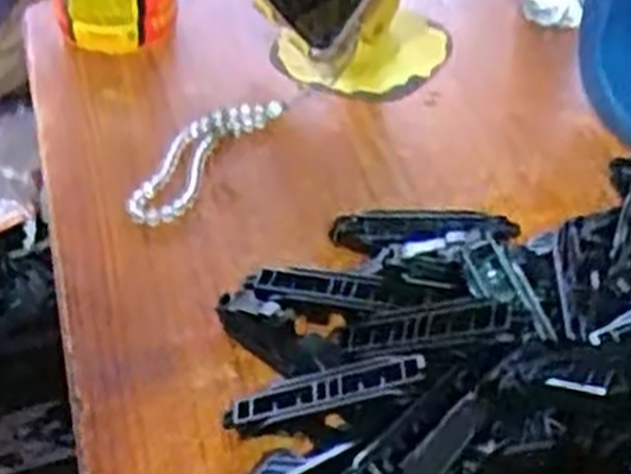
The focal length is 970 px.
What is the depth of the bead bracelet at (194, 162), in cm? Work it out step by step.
Edges: (252, 102), (133, 223)
Real span ≈ 8.5 cm
Apparent span = √((252 − 133)² + (223 − 102)²) = 170 px
Distance = focal length × real span ÷ apparent span = 970 × 8.5 ÷ 170 = 48.5 cm
